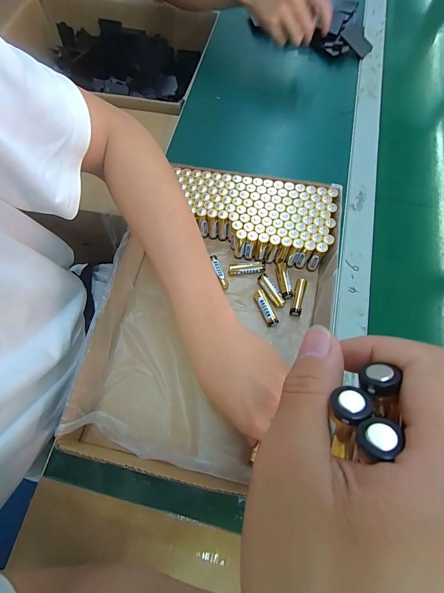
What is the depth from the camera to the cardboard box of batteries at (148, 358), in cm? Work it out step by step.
Edge pixels: (292, 266), (217, 490)
Actual size across the view ≈ 28.8 cm
Apparent size = √((292 − 217)² + (490 − 266)²) = 236 px
Focal length ≈ 280 px
Distance = focal length × actual size / apparent size = 280 × 28.8 / 236 = 34.2 cm
